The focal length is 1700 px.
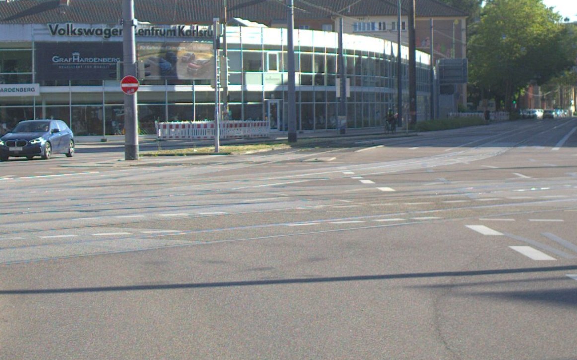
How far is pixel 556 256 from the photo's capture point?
18885 mm

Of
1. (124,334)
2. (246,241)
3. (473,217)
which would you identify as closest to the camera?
(124,334)

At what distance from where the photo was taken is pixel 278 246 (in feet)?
64.4

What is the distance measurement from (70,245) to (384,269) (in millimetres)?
4406

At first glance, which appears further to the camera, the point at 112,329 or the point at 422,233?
the point at 422,233

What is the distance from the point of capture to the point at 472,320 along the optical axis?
13.6 m

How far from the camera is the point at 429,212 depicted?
25621mm

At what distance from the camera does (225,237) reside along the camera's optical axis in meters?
20.7

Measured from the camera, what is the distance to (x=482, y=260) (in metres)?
18.3

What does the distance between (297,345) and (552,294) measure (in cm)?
417

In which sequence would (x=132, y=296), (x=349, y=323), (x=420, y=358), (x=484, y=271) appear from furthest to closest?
(x=484, y=271) > (x=132, y=296) > (x=349, y=323) > (x=420, y=358)

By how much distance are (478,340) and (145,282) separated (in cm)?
448

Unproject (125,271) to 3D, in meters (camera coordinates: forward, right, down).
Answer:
(16.76, -1.61, 0.90)

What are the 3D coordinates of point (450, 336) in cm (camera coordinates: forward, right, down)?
(1254, 118, 114)

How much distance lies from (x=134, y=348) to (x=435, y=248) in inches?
328

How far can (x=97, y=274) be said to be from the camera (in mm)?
16334

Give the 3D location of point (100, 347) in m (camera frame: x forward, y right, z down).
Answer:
(11.60, -1.28, 1.14)

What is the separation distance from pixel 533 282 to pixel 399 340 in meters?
4.44

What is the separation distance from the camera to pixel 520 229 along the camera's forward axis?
22.2m

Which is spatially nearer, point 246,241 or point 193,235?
point 246,241

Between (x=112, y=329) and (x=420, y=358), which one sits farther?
(x=112, y=329)

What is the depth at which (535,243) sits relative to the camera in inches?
791

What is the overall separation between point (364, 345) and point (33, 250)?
809 cm
